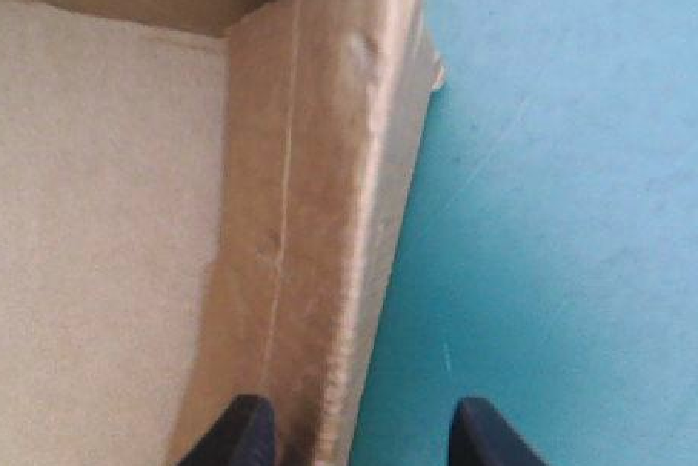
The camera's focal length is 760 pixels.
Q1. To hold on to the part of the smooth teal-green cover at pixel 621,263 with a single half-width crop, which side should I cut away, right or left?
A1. Left

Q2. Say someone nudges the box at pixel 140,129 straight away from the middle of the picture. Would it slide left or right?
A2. Left

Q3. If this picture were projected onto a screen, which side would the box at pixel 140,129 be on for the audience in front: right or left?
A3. Left

